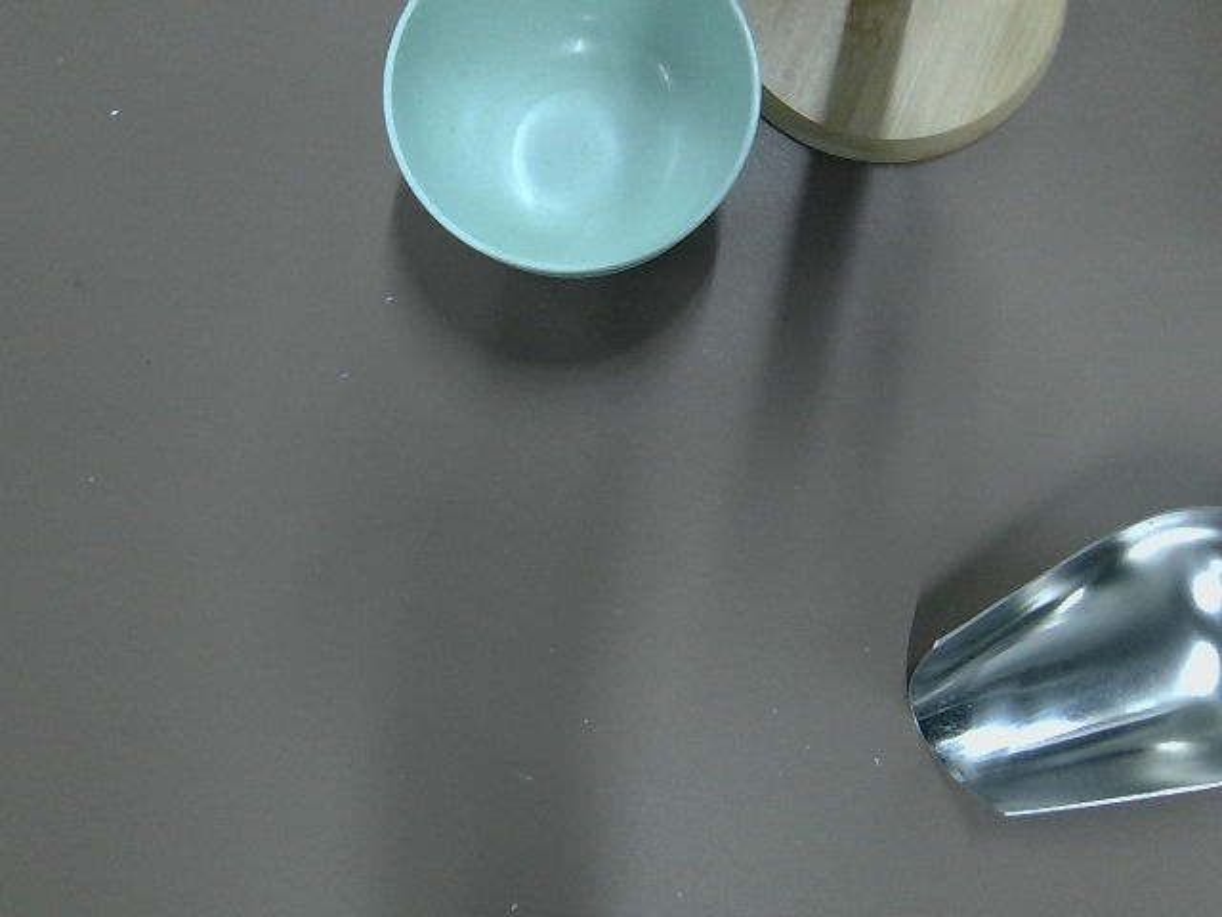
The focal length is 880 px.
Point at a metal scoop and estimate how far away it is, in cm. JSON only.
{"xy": [1079, 669], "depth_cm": 33.1}
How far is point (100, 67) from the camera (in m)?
0.377
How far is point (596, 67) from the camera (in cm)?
36.4
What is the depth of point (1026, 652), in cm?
33.4
